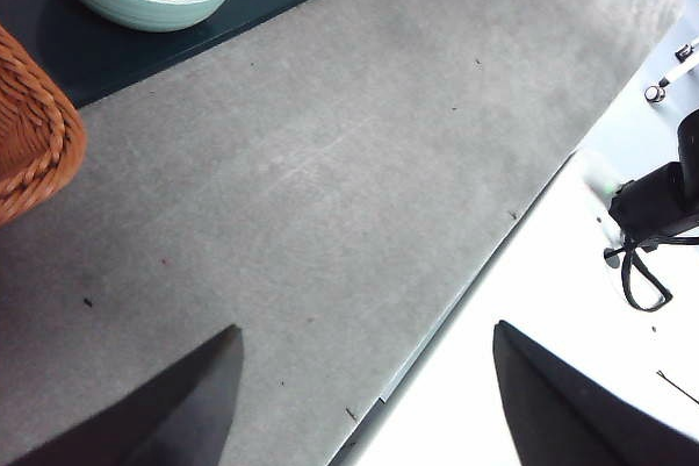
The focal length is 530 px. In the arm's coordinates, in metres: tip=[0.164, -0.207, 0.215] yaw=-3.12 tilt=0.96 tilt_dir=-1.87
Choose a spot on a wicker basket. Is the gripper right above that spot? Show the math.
Wicker basket: pixel (37, 131)
Spot straight below the gripper: (223, 441)
Gap right in the image ≈ -0.112 m
Gap up in the image ≈ 0.119 m
Image right, in the arm's axes = (cos(yaw), sin(yaw)) = (cos(-3.12), sin(-3.12)) = (-1.000, -0.022)
Image up, in the arm's axes = (-sin(yaw), cos(yaw)) = (0.022, -1.000)
Move = gap right × image right + gap up × image up = -0.112 × (-1.000, -0.022) + 0.119 × (0.022, -1.000) = (0.115, -0.117) m
New position = tip + move = (0.164, -0.207) + (0.115, -0.117) = (0.279, -0.324) m
Length of the move = √(0.115² + (-0.117)²) = 0.164 m
Lined up (within 0.02 m)? 0.164 ≥ 0.02, so no
